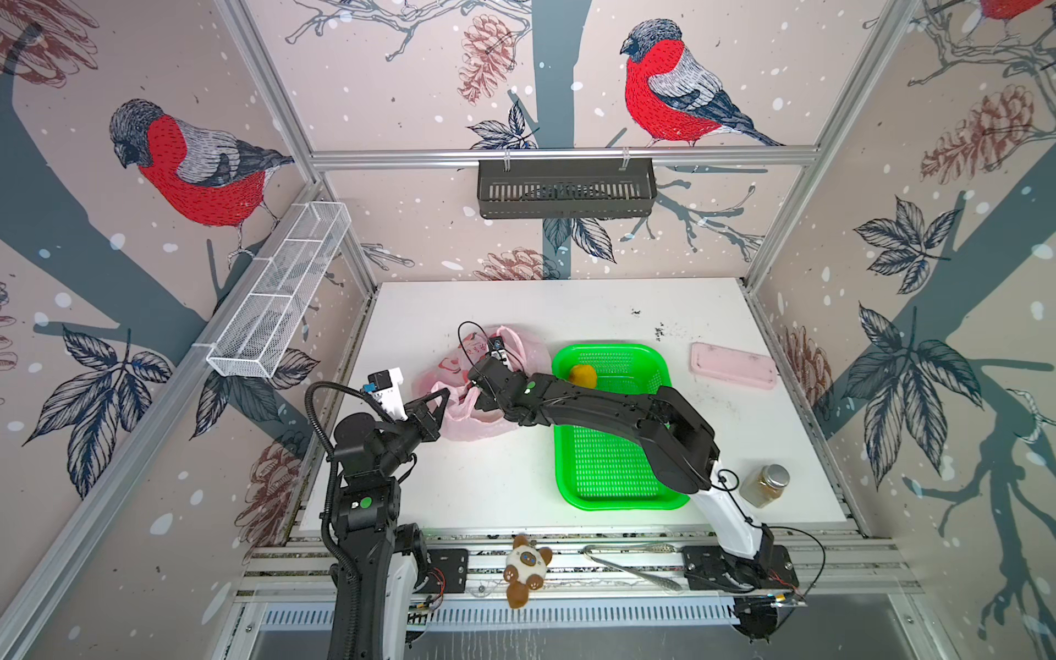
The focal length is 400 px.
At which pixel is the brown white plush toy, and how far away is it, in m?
(527, 565), 0.725 m
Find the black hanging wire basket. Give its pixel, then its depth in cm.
(507, 188), 97.4 cm
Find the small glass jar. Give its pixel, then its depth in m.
(769, 485), 0.753 m
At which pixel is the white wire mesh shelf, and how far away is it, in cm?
(259, 329), 73.4 cm
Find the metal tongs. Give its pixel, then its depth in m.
(587, 550), 0.771 m
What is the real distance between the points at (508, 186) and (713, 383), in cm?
71.3
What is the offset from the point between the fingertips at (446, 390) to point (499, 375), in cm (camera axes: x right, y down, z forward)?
10.6, -3.7, -5.6
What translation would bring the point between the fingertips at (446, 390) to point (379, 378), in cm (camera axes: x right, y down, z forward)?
-9.1, -3.7, -9.4
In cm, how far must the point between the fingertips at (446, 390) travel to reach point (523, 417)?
18.1
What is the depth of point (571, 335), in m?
1.121
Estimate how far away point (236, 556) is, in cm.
74.4
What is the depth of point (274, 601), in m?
0.728
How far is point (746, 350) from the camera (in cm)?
107.9
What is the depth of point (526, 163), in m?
0.973
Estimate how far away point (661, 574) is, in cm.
75.3
